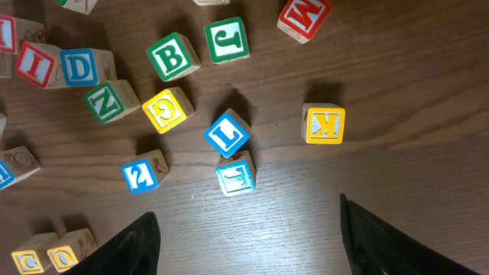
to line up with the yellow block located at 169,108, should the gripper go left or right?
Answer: left
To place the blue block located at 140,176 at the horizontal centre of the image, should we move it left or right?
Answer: right
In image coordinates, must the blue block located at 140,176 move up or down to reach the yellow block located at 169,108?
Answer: up
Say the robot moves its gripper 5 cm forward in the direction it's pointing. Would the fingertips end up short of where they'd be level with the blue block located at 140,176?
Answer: yep
